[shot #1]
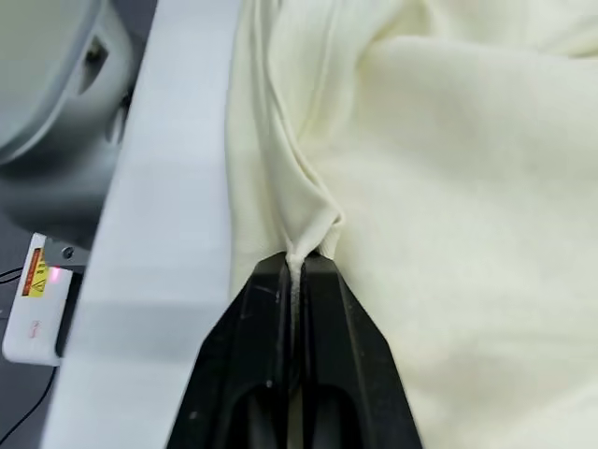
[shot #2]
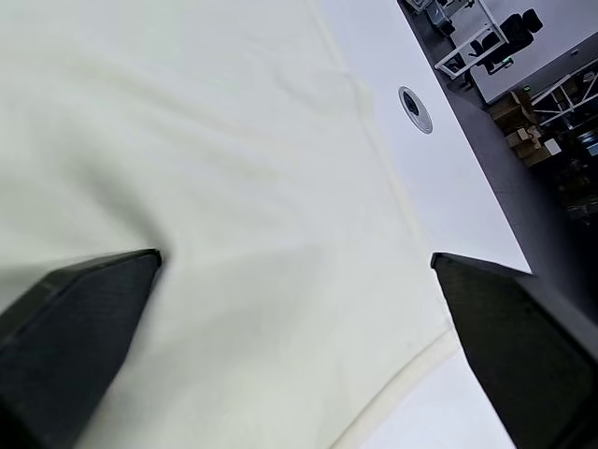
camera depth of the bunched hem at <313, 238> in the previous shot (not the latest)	0.09 metres
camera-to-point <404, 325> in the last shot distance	0.17 metres
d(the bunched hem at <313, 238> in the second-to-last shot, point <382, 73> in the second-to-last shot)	0.07 metres
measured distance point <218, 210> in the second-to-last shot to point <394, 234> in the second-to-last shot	0.06 metres
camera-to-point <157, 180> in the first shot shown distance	0.11 metres
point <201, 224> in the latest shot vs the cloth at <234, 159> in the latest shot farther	the cloth at <234, 159> in the latest shot
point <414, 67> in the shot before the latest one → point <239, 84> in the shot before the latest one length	0.07 metres
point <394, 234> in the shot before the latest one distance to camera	0.09 metres
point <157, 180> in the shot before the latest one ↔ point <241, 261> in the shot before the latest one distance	0.05 metres
